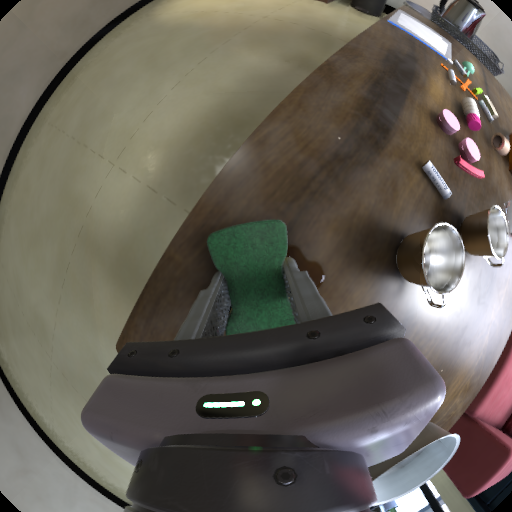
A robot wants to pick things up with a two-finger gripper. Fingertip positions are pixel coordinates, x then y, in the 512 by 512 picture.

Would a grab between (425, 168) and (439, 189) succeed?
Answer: No

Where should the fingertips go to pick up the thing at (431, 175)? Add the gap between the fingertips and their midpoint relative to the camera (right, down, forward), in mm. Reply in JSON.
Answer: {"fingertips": [[414, 155], [451, 206]], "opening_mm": 79, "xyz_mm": [214, -90, 175]}

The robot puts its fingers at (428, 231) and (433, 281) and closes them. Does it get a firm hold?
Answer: No

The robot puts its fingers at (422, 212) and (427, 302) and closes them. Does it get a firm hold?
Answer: Yes

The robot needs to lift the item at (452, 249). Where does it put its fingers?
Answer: [[423, 215], [423, 301]]

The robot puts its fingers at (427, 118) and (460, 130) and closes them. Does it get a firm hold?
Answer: Yes

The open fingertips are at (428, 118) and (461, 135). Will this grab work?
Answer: Yes

